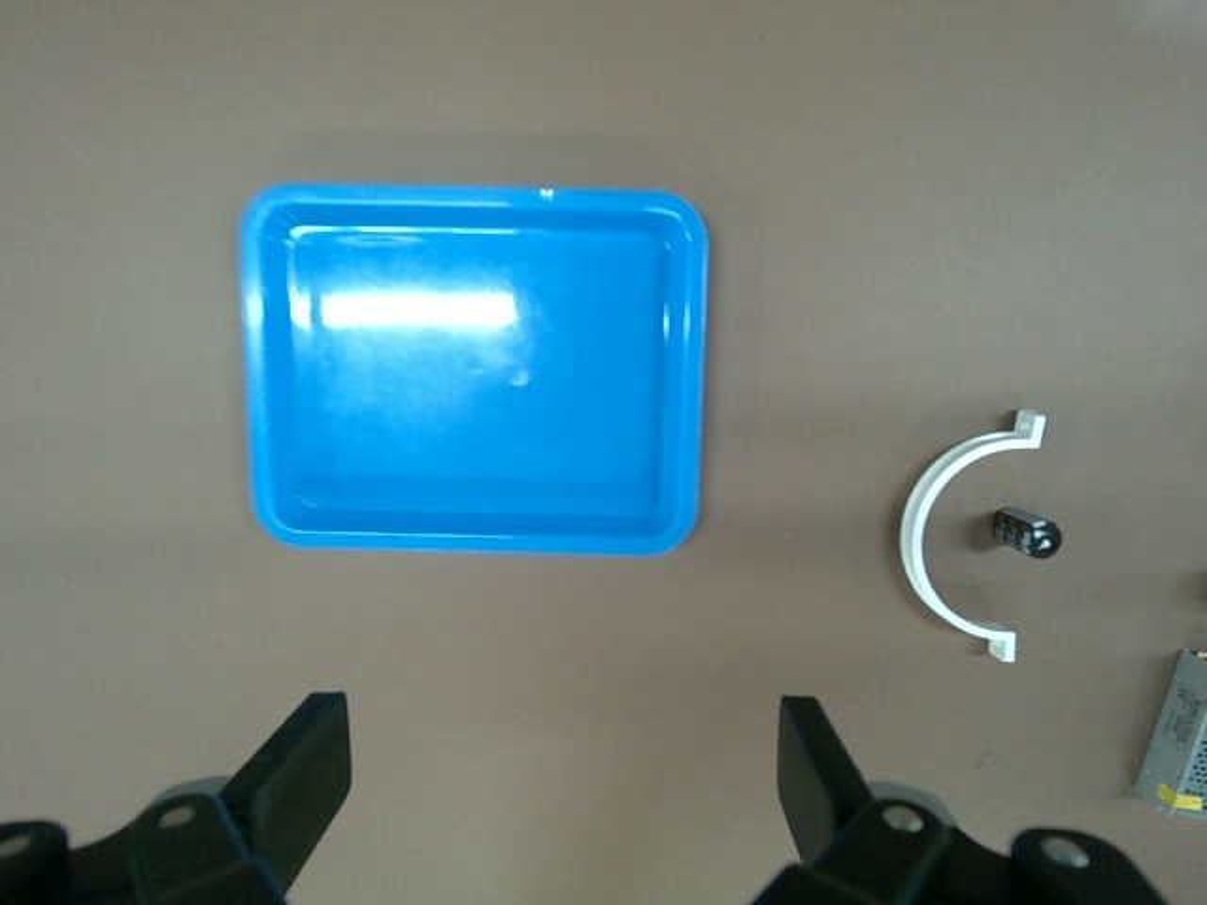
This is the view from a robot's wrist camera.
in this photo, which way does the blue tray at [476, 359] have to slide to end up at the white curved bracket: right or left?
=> right
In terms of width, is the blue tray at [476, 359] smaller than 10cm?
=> no
